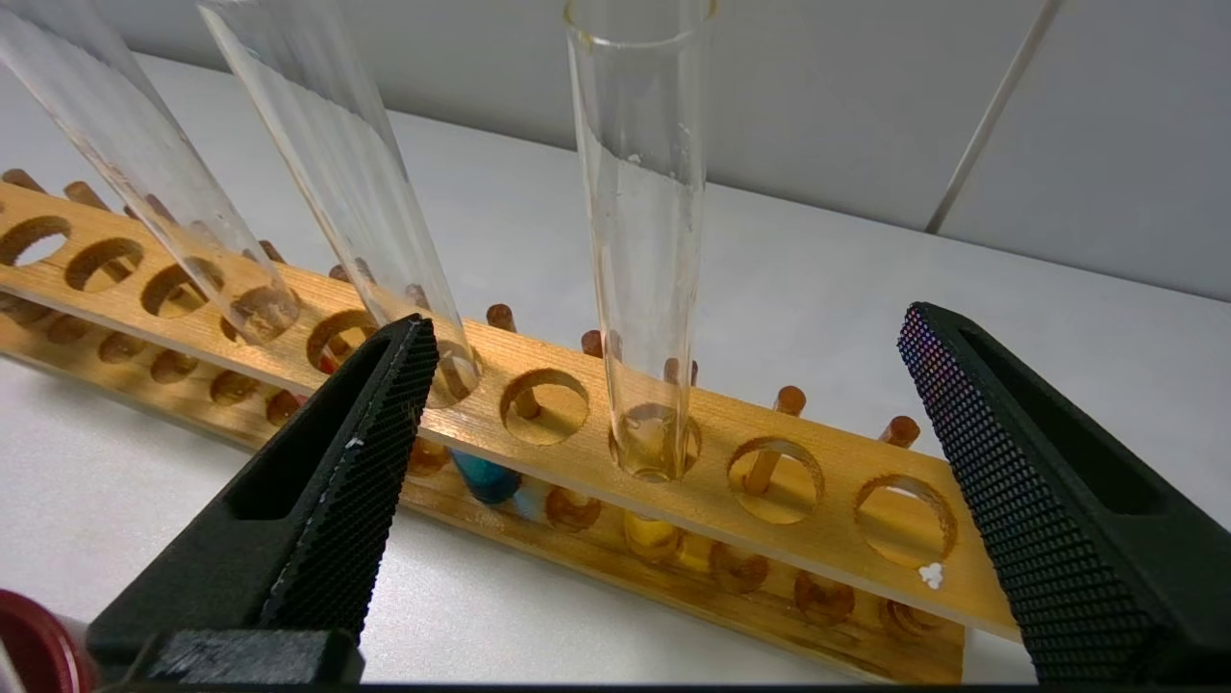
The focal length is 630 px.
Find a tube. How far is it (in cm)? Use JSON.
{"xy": [65, 54], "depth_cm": 10.7}
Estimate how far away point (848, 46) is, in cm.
26.2
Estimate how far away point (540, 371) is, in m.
0.17
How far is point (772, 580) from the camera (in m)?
0.20
